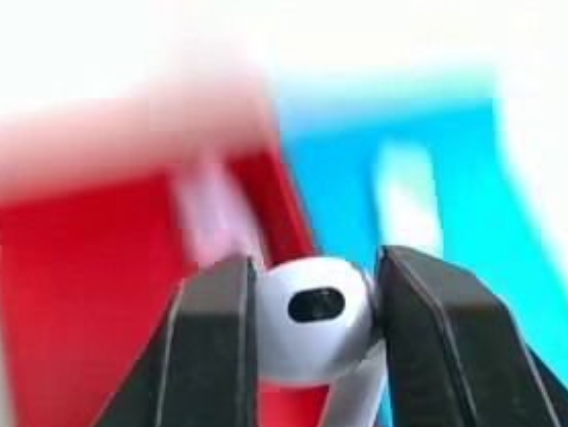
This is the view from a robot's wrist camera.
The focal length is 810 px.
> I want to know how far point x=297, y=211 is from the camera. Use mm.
218mm
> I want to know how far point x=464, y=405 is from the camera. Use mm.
68mm
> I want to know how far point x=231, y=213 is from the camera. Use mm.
220mm
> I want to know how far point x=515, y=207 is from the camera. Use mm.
237mm
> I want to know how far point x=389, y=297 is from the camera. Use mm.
97mm
